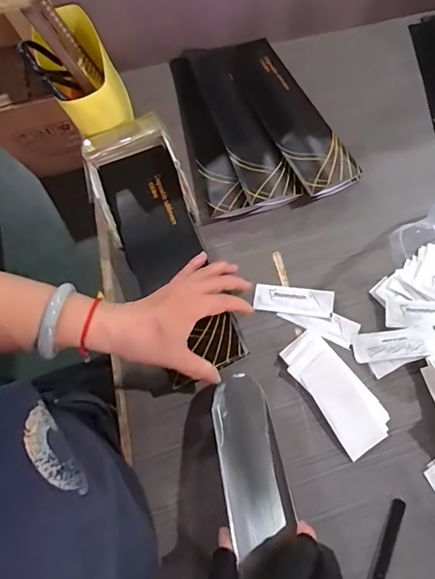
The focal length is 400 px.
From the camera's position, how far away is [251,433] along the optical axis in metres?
0.442

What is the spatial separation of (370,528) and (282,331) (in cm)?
20.1

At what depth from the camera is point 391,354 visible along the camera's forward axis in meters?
0.437

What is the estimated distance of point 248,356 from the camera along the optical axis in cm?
47.2

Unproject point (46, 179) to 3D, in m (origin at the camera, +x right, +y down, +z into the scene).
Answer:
(-0.512, -0.352, 1.295)

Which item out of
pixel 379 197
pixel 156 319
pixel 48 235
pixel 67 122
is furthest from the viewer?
pixel 48 235

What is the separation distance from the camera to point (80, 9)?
1.539 ft

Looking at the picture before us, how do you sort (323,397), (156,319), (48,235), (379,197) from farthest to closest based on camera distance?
(48,235) > (379,197) > (323,397) > (156,319)

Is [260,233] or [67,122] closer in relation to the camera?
[260,233]

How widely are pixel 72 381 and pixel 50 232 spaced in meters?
0.868

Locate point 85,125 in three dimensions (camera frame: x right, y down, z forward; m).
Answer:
(-0.153, -0.197, 0.479)

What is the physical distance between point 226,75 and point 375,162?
0.816 feet

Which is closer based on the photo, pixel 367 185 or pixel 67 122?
pixel 367 185

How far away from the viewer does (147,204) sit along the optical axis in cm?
50.0

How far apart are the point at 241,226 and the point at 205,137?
0.437 feet

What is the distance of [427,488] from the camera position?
42.0 cm

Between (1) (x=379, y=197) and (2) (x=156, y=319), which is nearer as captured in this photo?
(2) (x=156, y=319)

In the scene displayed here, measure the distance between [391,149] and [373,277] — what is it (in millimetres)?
191

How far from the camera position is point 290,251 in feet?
1.626

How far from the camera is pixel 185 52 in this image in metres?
0.561

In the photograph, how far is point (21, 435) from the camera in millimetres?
283

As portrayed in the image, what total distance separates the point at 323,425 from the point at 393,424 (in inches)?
2.90

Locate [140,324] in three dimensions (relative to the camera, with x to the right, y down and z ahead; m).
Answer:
(-0.067, 0.027, 0.403)
